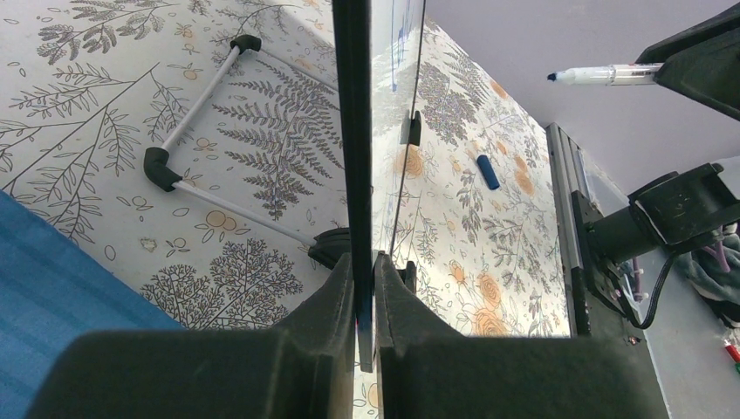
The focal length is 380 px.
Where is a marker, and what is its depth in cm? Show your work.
Location: (618, 74)
Opposite edges: (547, 77), (655, 73)
Size in pixels = √((655 − 547)² + (77 − 73)²) = 108 px
Physical size ≈ 5.4 cm
Distance = focal length × physical size / size in pixels = 380 × 5.4 / 108 = 19.0 cm
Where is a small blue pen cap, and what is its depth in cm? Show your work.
Location: (484, 163)
Opposite edges: (480, 155), (495, 188)
Size in pixels = √((495 − 480)² + (188 − 155)²) = 36 px
Physical size ≈ 4.4 cm
Distance = focal length × physical size / size in pixels = 380 × 4.4 / 36 = 46.4 cm
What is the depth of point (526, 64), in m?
0.683
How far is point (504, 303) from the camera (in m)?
0.331
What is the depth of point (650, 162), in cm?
73.6
